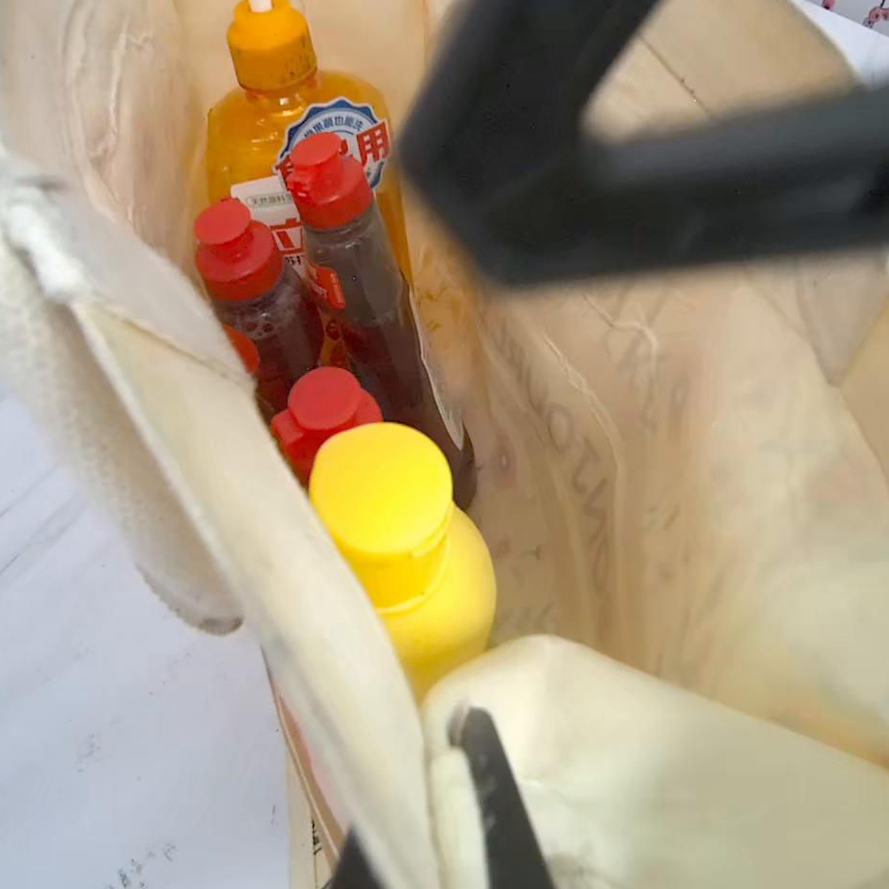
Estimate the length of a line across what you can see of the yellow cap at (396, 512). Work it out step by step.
Real span ≈ 3.3 cm
Edge pixels: (348, 430), (438, 584)
Span in the image = √((438 - 348)² + (584 - 430)²) = 178 px
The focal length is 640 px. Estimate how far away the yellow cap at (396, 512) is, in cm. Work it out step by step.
Distance from the camera = focal length × real span / span in the image = 640 × 3.3 / 178 = 11.9 cm
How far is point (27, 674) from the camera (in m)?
0.347
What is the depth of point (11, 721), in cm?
33.4
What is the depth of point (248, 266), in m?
0.230
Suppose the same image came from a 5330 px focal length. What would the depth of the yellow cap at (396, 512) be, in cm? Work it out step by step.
Distance from the camera = focal length × real span / span in the image = 5330 × 3.3 / 178 = 98.8 cm
